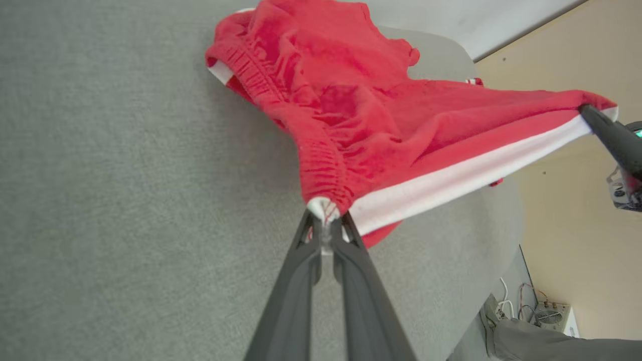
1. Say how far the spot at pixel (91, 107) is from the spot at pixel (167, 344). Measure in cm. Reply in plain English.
The Euclidean distance from the spot at pixel (91, 107) to the spot at pixel (167, 344) measures 15.5cm.
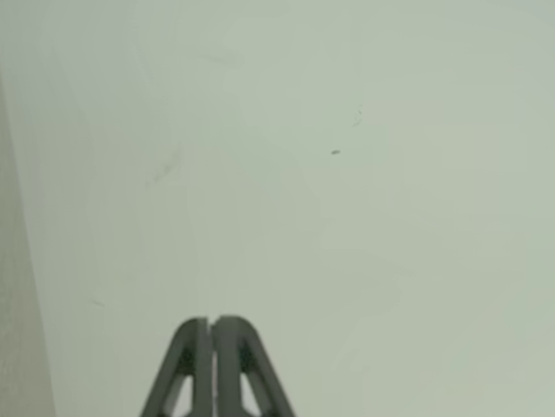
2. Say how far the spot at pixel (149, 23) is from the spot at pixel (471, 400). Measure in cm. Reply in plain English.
The Euclidean distance from the spot at pixel (149, 23) to the spot at pixel (471, 400) measures 49.2cm.
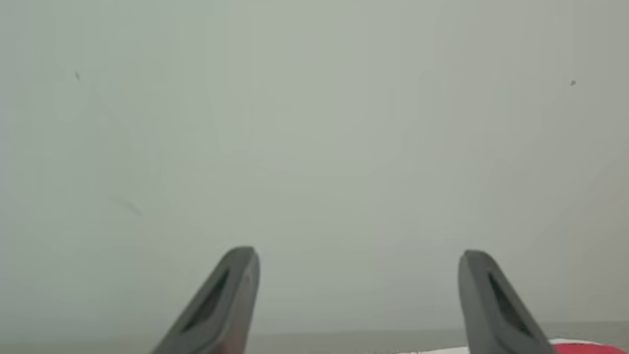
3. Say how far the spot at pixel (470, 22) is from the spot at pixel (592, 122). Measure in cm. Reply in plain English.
The Euclidean distance from the spot at pixel (470, 22) to the spot at pixel (592, 122) measures 18.2cm.
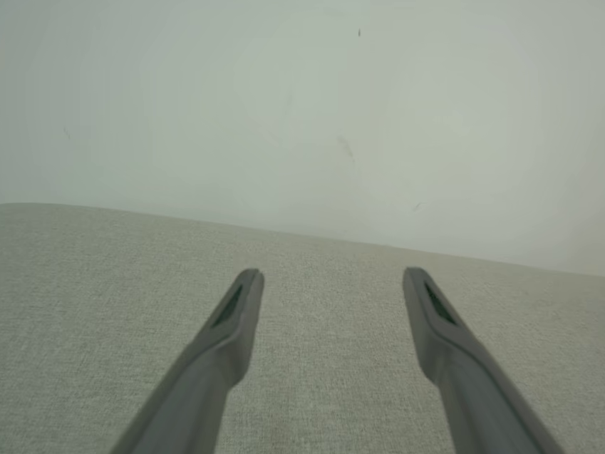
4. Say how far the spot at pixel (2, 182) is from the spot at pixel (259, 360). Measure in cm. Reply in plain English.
The Euclidean distance from the spot at pixel (2, 182) to the spot at pixel (259, 360) measures 55.9cm.
